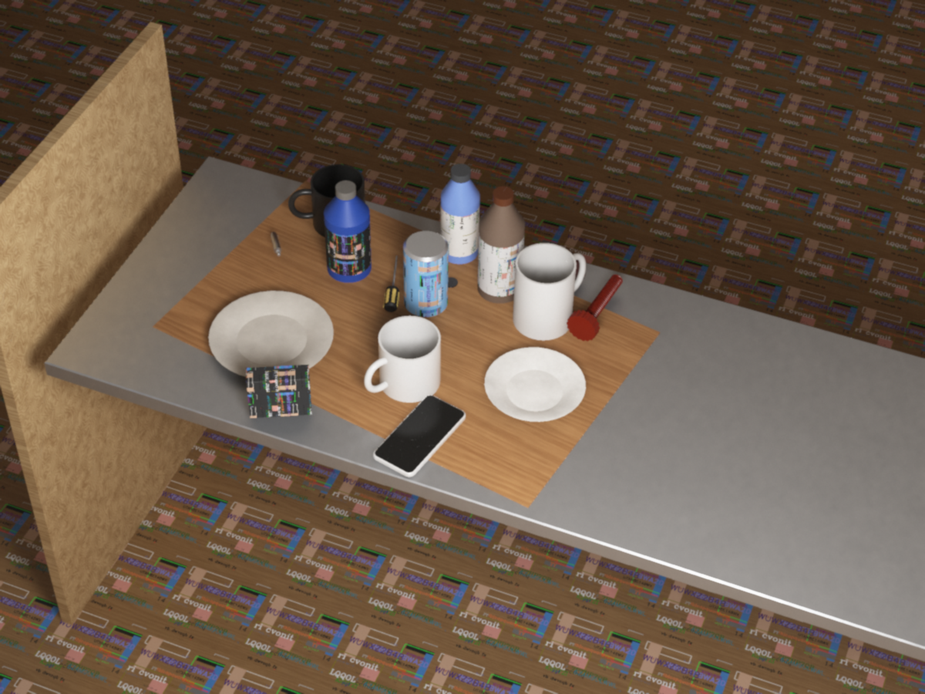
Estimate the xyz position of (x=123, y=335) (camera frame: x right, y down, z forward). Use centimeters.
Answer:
(-50.1, -1.8, 256.8)

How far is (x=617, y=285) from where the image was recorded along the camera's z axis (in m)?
2.613

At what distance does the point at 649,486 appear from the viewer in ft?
7.810

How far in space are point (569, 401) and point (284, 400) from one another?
404 millimetres

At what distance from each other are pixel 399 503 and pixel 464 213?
79.7 centimetres

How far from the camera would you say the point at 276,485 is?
3.252 metres

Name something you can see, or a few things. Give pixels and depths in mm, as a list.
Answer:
- bottle (499, 247): 2542 mm
- mug (545, 290): 2497 mm

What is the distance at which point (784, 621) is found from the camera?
10.017 feet

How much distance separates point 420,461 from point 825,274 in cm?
155.2

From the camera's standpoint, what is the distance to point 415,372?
2.437m

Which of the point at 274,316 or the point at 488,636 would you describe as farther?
the point at 488,636

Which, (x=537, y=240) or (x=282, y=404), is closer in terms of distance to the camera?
(x=282, y=404)

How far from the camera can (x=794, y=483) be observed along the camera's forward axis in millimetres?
2389

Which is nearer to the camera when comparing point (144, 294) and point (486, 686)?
point (144, 294)

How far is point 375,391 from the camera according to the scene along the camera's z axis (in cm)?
246.1

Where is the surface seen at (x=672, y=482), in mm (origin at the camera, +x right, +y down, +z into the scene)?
(289, 186, 2387)

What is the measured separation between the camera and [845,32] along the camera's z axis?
4276 millimetres

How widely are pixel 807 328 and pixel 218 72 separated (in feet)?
6.516
